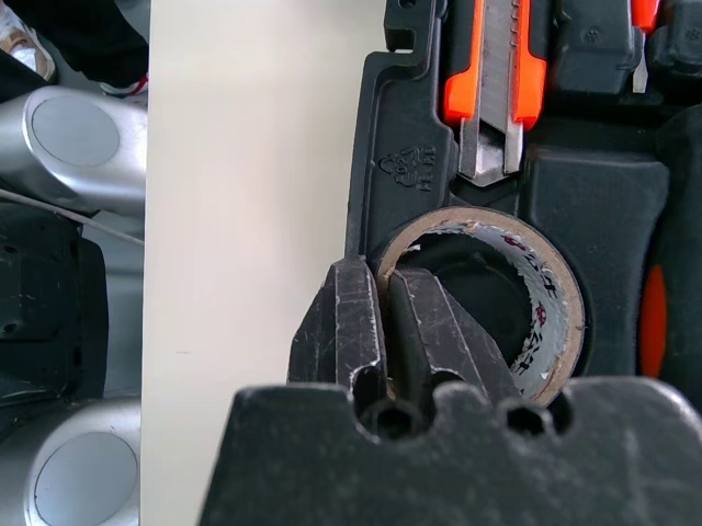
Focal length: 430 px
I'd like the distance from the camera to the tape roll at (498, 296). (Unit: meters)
0.121 meters
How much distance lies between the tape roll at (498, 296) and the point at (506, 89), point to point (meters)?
0.060 meters
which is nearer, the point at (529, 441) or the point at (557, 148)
The point at (529, 441)
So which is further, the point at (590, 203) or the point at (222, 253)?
The point at (222, 253)
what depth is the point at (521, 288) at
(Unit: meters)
0.121 meters
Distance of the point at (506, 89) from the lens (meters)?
0.125 meters
